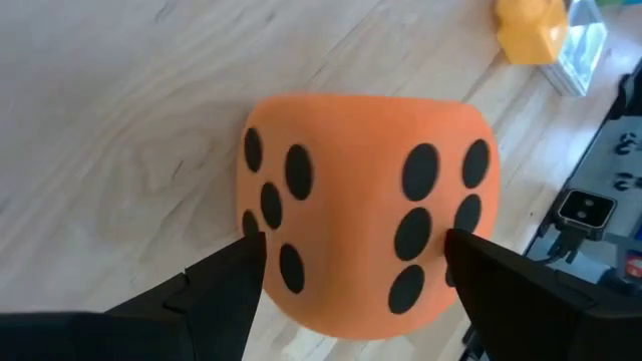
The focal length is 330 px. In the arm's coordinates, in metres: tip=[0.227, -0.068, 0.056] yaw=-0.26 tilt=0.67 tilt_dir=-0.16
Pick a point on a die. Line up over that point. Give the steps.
Die: at (368, 169)
Spot straight below the gripper: (353, 240)
Offset right in the picture ≈ -0.012 m (measured in the arm's xy plane; from this camera angle, the point appears right of the landing spot)
Offset up in the picture ≈ 0.030 m
Picture right, in the arm's axes = (cos(yaw), sin(yaw)) = (cos(-0.26), sin(-0.26)) = (0.966, -0.257)
Picture up, in the arm's axes = (-sin(yaw), cos(yaw)) = (0.257, 0.966)
Move = offset right · picture right + offset up · picture up = -0.012 · (0.966, -0.257) + 0.030 · (0.257, 0.966) = (-0.004, 0.032) m
Goal = tip + move = (0.227, -0.068) + (-0.004, 0.032) = (0.223, -0.036) m
Distance to move = √((-0.004)² + 0.032²) = 0.032 m
Lined up before moving (within 0.02 m)? 0.032 ≥ 0.02, so no
